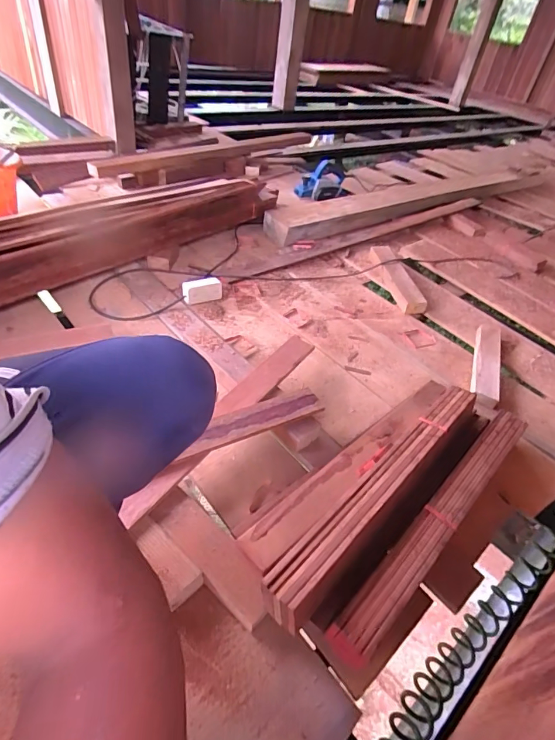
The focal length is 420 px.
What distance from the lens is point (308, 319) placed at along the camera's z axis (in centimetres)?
122.2

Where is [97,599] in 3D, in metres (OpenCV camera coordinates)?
(-0.090, 0.115, 0.209)

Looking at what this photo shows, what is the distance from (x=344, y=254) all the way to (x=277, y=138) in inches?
45.05

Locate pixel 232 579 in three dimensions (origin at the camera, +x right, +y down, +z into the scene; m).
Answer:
(-0.067, 0.315, 0.627)

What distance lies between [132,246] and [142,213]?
0.149 metres

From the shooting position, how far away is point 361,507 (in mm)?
672

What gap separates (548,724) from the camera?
36.2 cm

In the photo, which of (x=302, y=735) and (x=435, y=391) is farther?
(x=435, y=391)

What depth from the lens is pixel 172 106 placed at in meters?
2.275

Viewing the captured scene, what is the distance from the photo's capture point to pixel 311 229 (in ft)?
5.213

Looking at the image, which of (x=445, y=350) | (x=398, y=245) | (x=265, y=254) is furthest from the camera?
(x=398, y=245)

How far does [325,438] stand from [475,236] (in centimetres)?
133.5

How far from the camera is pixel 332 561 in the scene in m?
0.596

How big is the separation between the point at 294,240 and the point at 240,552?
1183 mm

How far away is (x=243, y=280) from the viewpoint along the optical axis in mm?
1321

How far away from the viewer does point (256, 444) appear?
2.803ft

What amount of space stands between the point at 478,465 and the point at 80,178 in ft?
5.566

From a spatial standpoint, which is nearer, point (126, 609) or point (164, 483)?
point (126, 609)

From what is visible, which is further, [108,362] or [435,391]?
[435,391]

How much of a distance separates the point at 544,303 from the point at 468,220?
2.041 feet

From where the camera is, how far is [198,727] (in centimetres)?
52.7

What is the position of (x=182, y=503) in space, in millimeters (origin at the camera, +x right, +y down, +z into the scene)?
(-160, 225, 704)

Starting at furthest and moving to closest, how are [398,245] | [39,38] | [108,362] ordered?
[39,38], [398,245], [108,362]
